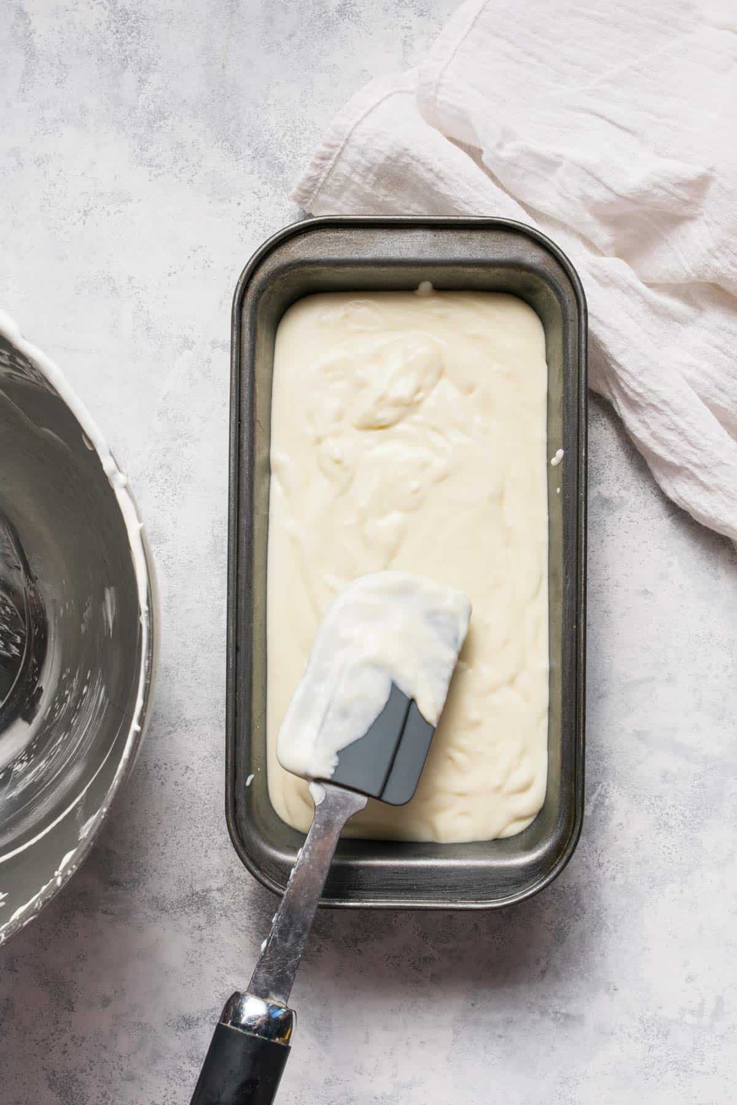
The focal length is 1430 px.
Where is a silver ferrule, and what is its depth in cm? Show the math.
Position in the image: (258, 1016)
Edges: (225, 1007), (293, 1029)
Size in the image = √((293 − 225)² + (1029 − 1007)²) = 71 px
Actual size ≈ 2.4 cm
Distance from the camera = focal length × actual size ÷ size in the image = 1430 × 2.4 ÷ 71 = 48.3 cm
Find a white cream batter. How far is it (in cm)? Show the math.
Position in the image: (431, 508)
Edges: (391, 292), (457, 840)
Size in the image = √((457 − 391)² + (840 − 292)²) = 552 px
Actual size ≈ 20.7 cm
Distance from the camera = focal length × actual size ÷ size in the image = 1430 × 20.7 ÷ 552 = 53.6 cm
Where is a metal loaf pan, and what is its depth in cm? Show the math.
Position in the image: (249, 542)
Edges: (398, 222), (409, 907)
Size in the image = √((409 − 398)² + (907 − 222)²) = 685 px
Actual size ≈ 25.2 cm
Distance from the camera = focal length × actual size ÷ size in the image = 1430 × 25.2 ÷ 685 = 52.6 cm
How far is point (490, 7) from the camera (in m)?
0.554
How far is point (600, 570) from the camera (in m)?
0.571
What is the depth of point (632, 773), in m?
0.568
